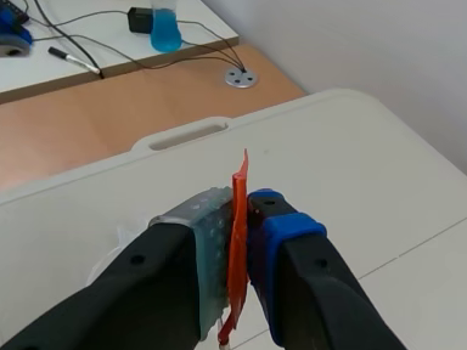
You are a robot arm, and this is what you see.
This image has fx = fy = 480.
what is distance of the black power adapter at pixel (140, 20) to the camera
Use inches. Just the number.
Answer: 42.9
